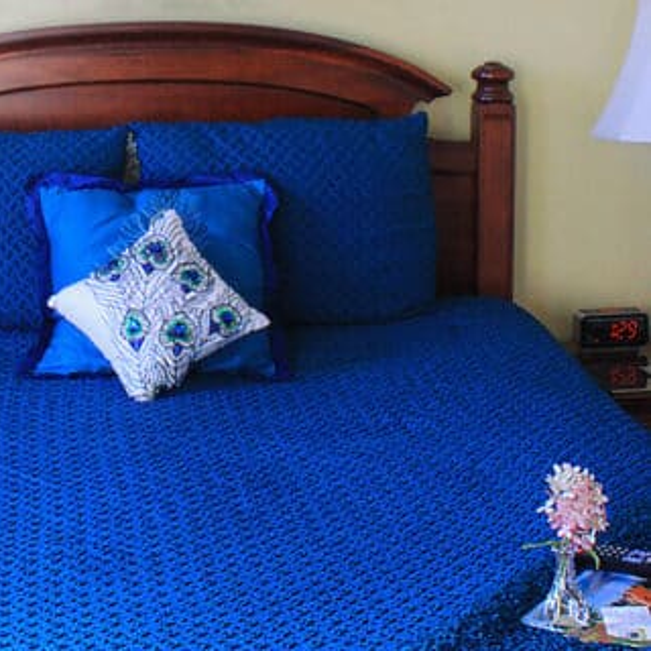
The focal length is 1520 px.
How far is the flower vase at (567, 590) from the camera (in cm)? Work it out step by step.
Endpoints: (553, 541), (581, 630)
Actual size ~ 11.2 cm
Size in the image = sqrt((581 - 553)**2 + (630 - 541)**2) = 93 px
Distance from the camera = focal length * actual size / size in the image = 1520 * 11.2 / 93 = 183.1 cm
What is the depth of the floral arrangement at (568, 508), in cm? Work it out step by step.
Endpoints: (572, 463), (572, 551)
Actual size ~ 10.7 cm
Size in the image = 551 - 463 = 88 px
Distance from the camera = focal length * actual size / size in the image = 1520 * 10.7 / 88 = 184.8 cm
